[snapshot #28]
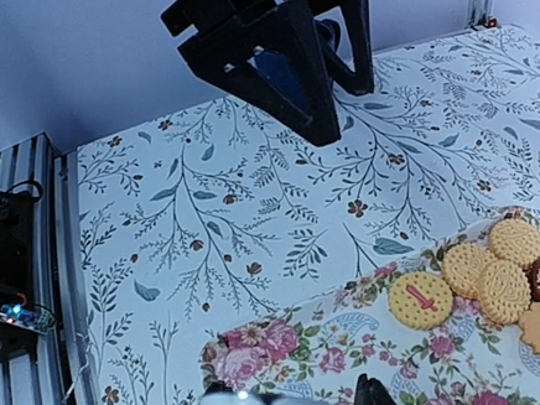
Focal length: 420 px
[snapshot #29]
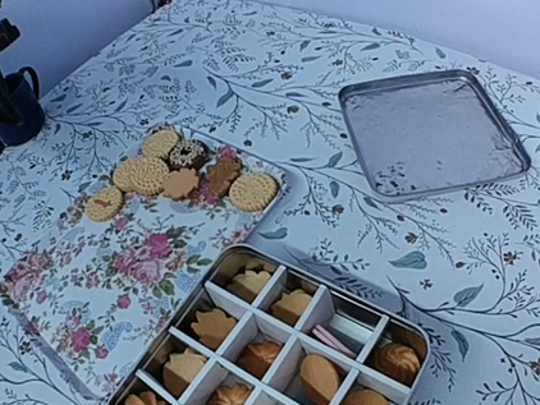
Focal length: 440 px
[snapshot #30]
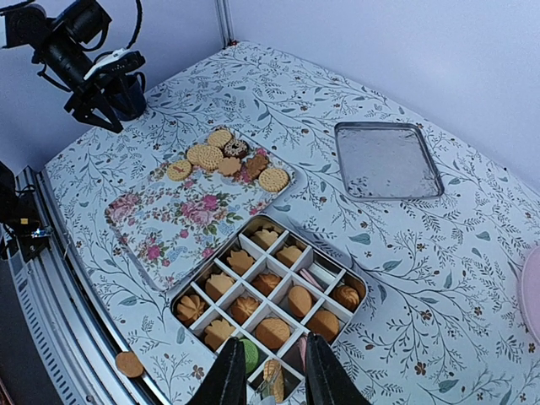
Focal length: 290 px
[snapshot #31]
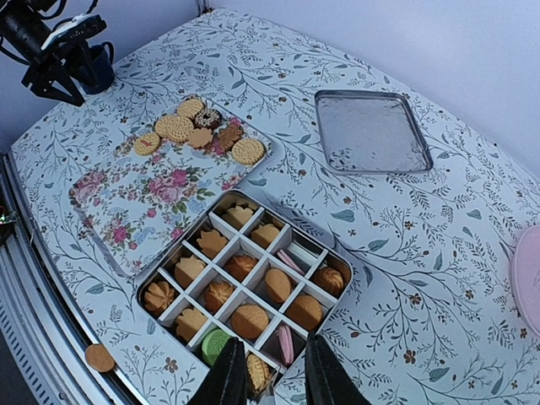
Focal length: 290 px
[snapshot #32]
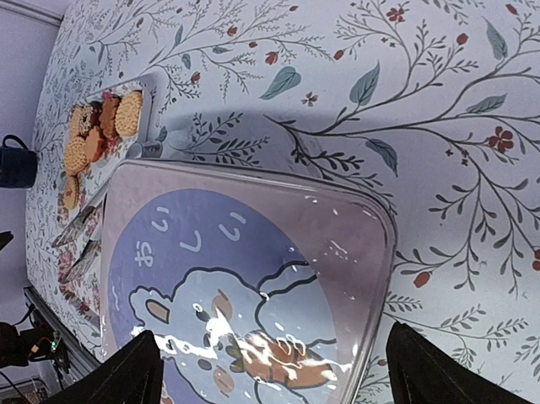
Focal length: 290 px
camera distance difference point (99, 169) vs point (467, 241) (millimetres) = 169
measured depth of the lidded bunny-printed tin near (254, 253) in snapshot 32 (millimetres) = 129
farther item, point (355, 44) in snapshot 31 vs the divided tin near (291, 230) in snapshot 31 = point (355, 44) in snapshot 31
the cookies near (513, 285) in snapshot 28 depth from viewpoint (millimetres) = 267
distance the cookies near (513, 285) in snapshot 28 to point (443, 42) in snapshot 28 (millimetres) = 421
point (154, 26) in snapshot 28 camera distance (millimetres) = 478
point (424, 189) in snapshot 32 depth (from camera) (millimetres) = 148
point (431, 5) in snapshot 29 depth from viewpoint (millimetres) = 551
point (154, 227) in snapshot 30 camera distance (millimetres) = 443
